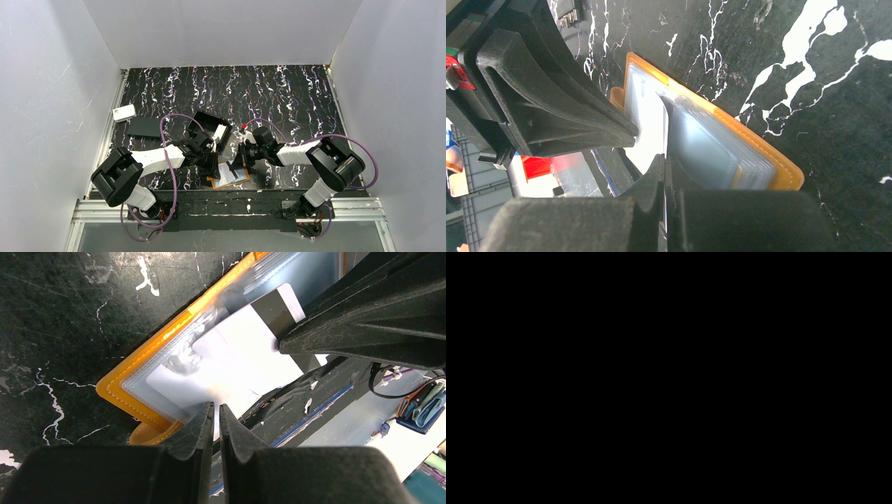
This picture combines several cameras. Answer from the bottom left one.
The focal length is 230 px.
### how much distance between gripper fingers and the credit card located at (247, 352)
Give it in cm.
4 cm

